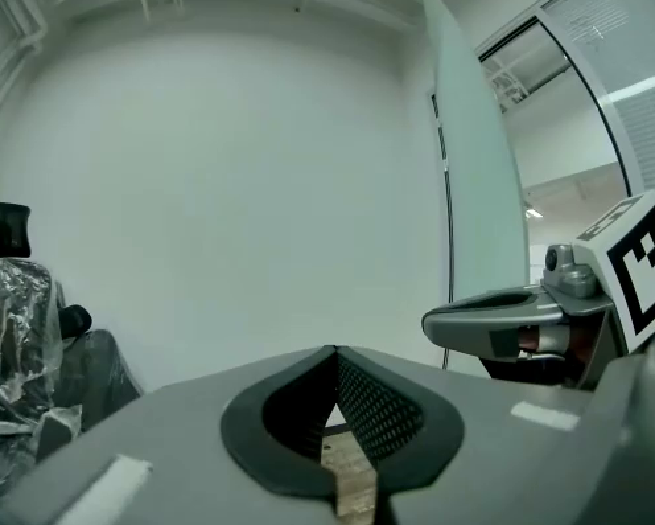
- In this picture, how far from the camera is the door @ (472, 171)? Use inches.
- 34 in
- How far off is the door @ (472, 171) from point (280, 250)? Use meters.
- 1.10 m
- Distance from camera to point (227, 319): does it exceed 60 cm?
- yes
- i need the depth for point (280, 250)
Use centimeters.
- 96 cm
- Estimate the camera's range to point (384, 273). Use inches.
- 45 in
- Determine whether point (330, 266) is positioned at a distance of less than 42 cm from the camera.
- no
